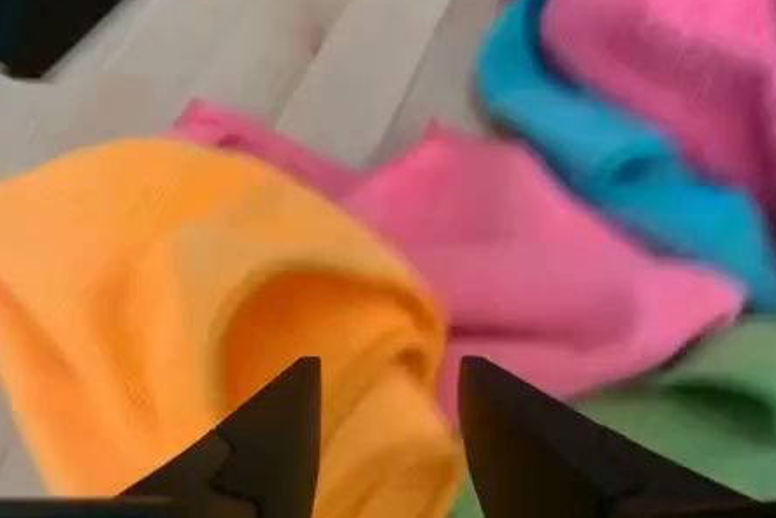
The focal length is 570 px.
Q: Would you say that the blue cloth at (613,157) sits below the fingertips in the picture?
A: no
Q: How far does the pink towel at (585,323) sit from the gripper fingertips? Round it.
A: 7 centimeters
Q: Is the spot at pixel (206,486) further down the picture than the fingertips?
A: yes
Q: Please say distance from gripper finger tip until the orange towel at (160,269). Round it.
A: 7 centimeters
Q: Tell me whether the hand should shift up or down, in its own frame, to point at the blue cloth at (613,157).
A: up
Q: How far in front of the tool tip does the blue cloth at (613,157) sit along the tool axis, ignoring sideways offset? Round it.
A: 10 centimeters
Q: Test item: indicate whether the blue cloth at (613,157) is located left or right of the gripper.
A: right
